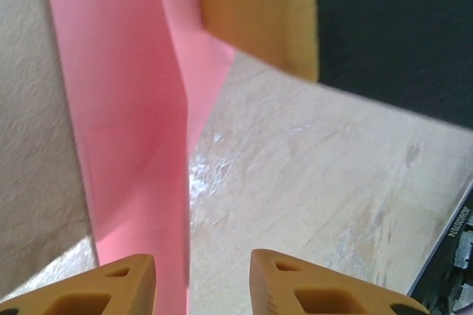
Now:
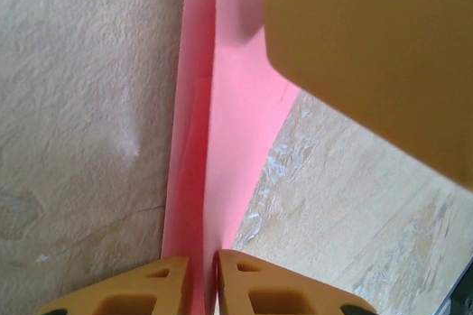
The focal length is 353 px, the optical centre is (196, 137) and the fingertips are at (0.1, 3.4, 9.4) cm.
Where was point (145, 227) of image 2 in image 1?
[81, 235]
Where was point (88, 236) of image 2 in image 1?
[32, 242]
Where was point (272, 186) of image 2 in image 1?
[194, 199]
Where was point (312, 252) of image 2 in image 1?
[244, 256]
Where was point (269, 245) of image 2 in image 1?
[199, 249]
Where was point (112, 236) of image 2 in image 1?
[53, 242]
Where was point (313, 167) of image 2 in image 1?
[232, 182]
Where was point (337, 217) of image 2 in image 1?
[264, 225]
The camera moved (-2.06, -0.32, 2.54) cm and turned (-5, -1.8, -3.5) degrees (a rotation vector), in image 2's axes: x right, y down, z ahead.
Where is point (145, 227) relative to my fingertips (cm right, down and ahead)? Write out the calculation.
Match in image 1: (81, 235)
Lens distortion: small
With the camera's turn undone = (81, 235) rotated by (5, 1.8, 3.5) degrees = (91, 195)
Shift in x = 91 − 145 = -54 px
Pixels from centre = 91 − 196 = -105 px
Depth = (focal length × move right − pixels from centre × move ahead) ÷ shift = (353 × (-2.06) − (-105) × 2.54) ÷ (-54) = (-727.18 − (-266.7)) ÷ (-54) = -460.48 ÷ (-54) = 8.5 cm
Right of the camera = (x − centre x) × depth ÷ focal length = (145 − 196) × 8.5 ÷ 353 = -1.2 cm
Down from the camera = (y − centre y) × depth ÷ focal length = (227 − 137) × 8.5 ÷ 353 = 2.2 cm
From the fingertips = (right, down, depth) − fingertips = (-1.2, 2.2, 8.5) − (0.1, 3.4, 9.4) = (-1.3, -1.2, -0.9) cm
Between the fingers? maybe
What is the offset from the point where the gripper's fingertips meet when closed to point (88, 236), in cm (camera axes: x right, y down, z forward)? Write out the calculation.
Match in image 1: (32, 242)
Lens distortion: small
With the camera's turn undone = (32, 242) rotated by (5, 1.8, 3.5) degrees = (44, 199)
Shift in x = 44 − 88 = -44 px
Pixels from centre = 44 − 196 = -152 px
Depth = (focal length × move right − pixels from centre × move ahead) ÷ shift = (353 × (-2.06) − (-152) × 2.54) ÷ (-44) = (-727.18 − (-386.08)) ÷ (-44) = -341.1 ÷ (-44) = 7.8 cm
Right of the camera = (x − centre x) × depth ÷ focal length = (88 − 196) × 7.8 ÷ 353 = -2.4 cm
Down from the camera = (y − centre y) × depth ÷ focal length = (236 − 137) × 7.8 ÷ 353 = 2.2 cm
From the fingertips = (right, down, depth) − fingertips = (-2.4, 2.2, 7.8) − (0.1, 3.4, 9.4) = (-2.5, -1.2, -1.6) cm
Between the fingers? no
